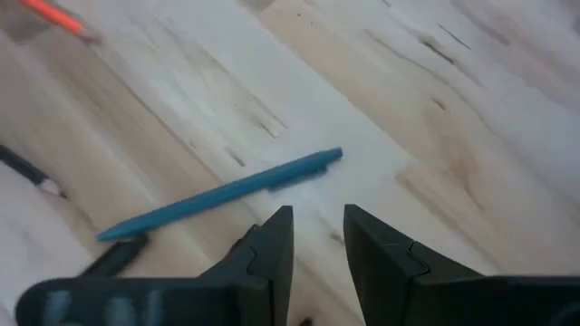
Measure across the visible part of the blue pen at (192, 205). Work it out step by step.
Physical size ≈ 14.5 cm
Endpoints: (98, 237), (342, 155)
Size in pixels = sqrt((342 - 98)^2 + (237 - 155)^2) = 257 px
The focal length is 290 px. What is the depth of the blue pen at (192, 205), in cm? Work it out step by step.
Depth = focal length * physical size / size in pixels = 290 * 14.5 / 257 = 16.4 cm
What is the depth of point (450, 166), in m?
0.190
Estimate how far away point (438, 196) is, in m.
0.183
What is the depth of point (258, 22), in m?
0.212
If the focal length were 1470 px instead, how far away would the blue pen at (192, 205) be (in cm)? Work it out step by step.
Depth = focal length * physical size / size in pixels = 1470 * 14.5 / 257 = 82.9 cm
